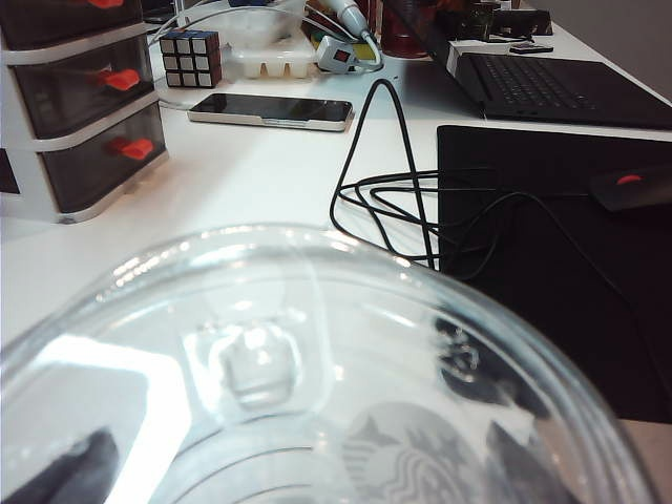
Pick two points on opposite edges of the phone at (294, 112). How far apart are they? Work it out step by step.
True span ≈ 16.4 cm
Edges: (196, 106), (351, 117)
Apparent span = √((351 - 196)² + (117 - 106)²) = 155 px
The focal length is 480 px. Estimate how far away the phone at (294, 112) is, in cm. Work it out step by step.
Depth = focal length · true span / apparent span = 480 · 16.4 / 155 = 50.8 cm
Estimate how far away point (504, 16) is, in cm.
102.9
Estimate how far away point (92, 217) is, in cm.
32.1
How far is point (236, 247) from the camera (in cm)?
29.5
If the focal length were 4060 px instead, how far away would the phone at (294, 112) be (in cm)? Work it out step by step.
Depth = focal length · true span / apparent span = 4060 · 16.4 / 155 = 429.6 cm
